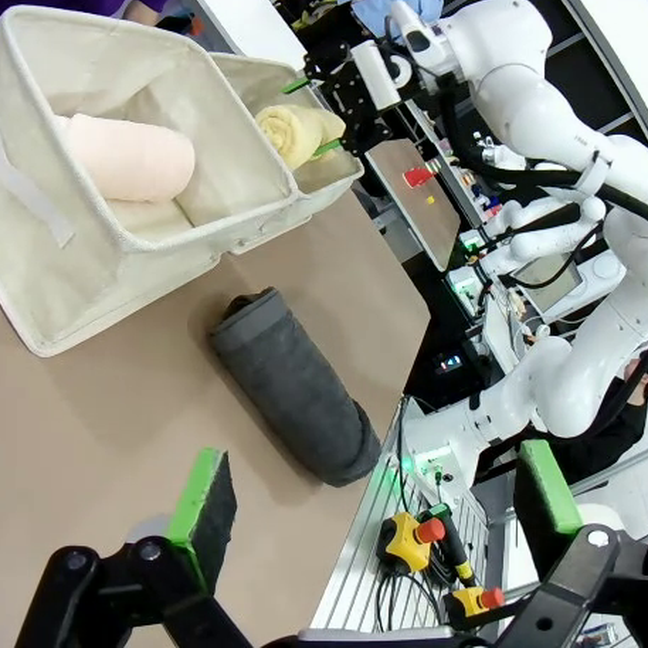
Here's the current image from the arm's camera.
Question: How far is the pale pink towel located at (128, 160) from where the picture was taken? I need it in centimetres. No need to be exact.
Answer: 41 cm

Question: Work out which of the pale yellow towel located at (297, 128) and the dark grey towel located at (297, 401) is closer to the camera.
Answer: the dark grey towel

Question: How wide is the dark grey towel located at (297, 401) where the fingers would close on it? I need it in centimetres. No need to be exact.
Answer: 9 cm

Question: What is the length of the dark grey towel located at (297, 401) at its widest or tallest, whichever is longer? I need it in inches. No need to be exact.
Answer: 9 in

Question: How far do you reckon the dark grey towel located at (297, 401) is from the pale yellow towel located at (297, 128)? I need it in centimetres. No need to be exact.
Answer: 32 cm

